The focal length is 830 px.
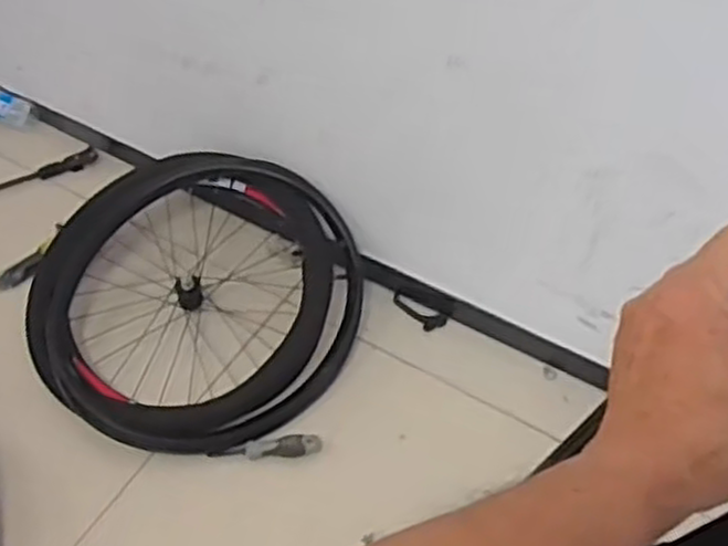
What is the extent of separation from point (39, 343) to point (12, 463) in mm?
233

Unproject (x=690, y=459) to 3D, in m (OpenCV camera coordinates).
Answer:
(0.127, 0.075, 0.362)

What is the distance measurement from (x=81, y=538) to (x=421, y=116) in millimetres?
826

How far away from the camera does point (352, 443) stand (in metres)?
1.318

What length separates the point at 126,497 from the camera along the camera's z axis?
121.4cm

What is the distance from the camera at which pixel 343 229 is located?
1.448 metres

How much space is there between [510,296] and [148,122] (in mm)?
762

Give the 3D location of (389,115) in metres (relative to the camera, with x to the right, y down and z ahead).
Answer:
(0.032, -0.249, 1.354)

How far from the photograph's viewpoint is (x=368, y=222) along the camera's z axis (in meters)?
1.470

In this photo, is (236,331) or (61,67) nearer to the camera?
(236,331)

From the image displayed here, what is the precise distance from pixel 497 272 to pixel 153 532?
679 mm

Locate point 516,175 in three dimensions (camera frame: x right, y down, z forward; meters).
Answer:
(0.213, -0.143, 1.288)

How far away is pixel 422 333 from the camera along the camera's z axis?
146.5 cm

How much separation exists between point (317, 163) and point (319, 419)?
440 millimetres

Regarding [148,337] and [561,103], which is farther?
[148,337]

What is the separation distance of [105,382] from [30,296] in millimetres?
252

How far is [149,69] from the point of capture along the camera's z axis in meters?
1.533

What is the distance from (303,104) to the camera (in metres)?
1.405

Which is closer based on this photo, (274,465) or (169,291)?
(274,465)

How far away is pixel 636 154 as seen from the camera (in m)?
1.130

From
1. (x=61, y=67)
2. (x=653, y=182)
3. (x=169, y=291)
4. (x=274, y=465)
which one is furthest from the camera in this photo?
(x=61, y=67)

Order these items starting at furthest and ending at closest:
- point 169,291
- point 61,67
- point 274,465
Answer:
point 61,67
point 169,291
point 274,465

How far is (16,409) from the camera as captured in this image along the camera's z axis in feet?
3.997
